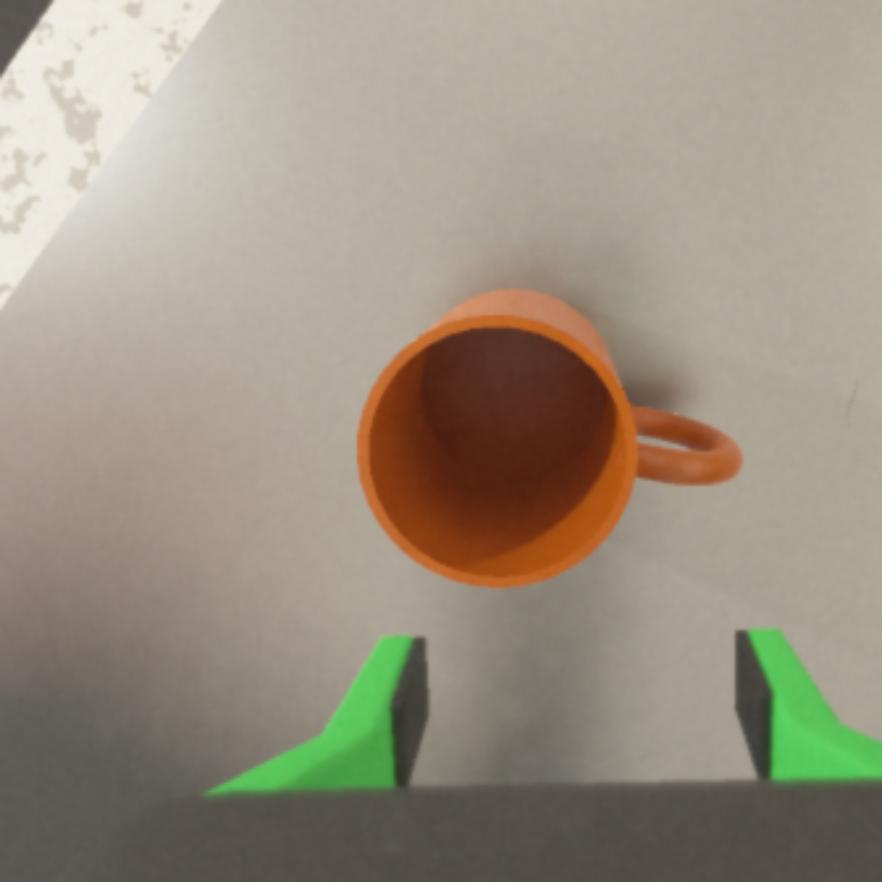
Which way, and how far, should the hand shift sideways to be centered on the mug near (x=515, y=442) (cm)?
left: 2.2

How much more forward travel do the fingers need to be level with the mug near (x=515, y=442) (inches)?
7.5

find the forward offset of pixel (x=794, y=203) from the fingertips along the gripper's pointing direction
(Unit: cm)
19.7

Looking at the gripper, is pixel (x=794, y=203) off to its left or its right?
right

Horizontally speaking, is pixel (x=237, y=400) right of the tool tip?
No.

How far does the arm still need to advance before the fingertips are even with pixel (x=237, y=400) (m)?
0.192

